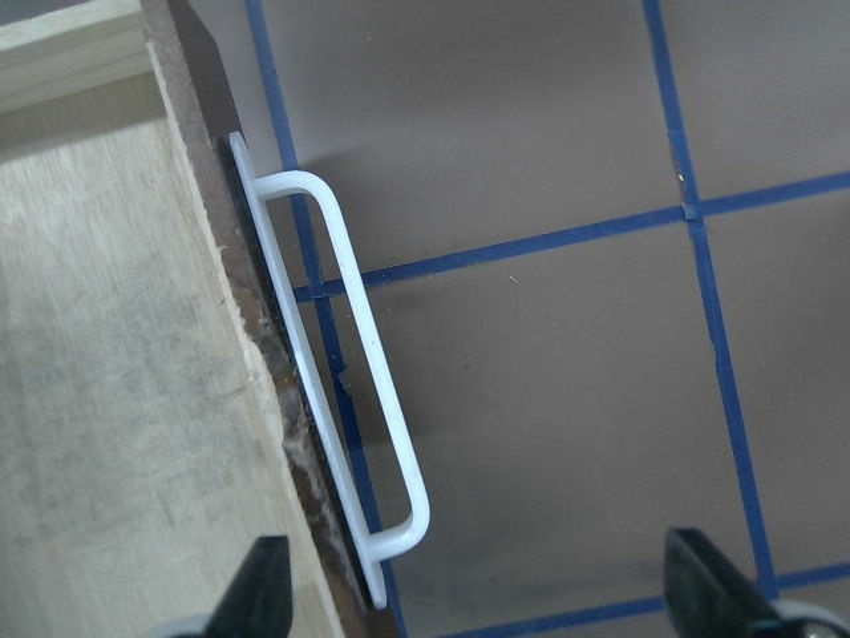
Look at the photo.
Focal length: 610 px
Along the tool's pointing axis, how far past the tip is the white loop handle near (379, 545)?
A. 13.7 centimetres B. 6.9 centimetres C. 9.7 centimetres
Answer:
C.
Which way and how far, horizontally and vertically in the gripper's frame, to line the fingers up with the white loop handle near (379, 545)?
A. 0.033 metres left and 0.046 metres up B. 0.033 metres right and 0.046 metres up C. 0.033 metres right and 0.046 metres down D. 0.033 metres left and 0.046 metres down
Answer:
D.
